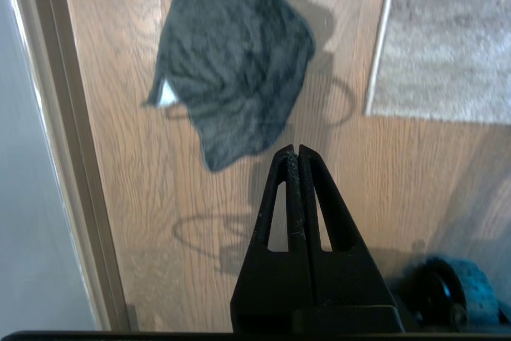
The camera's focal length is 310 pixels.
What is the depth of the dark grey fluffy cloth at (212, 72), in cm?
41.7
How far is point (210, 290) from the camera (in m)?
0.617
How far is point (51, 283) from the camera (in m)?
0.425
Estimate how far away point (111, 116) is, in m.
0.455
